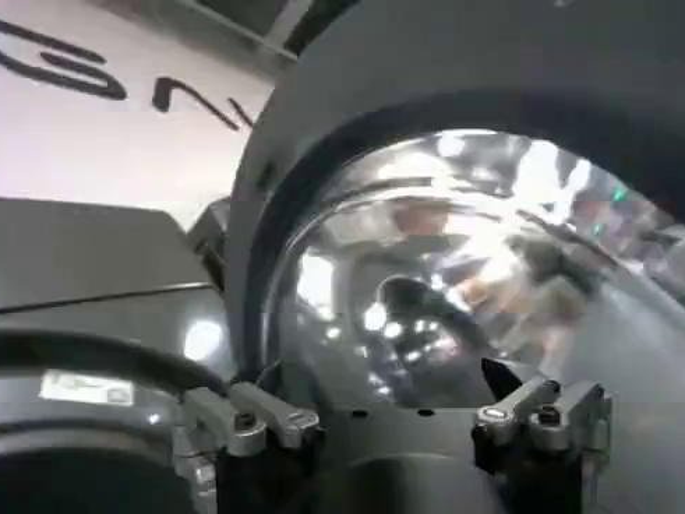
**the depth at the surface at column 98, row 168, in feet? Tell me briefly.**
It's roughly 5.5 feet from the lens.

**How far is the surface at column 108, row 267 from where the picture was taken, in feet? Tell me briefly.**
It's roughly 1.6 feet from the lens.

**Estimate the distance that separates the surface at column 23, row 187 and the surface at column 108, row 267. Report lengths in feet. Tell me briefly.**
Looks like 3.9 feet.

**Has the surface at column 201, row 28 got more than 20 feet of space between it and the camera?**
no

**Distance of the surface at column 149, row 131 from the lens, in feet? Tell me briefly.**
It's about 6.8 feet away.

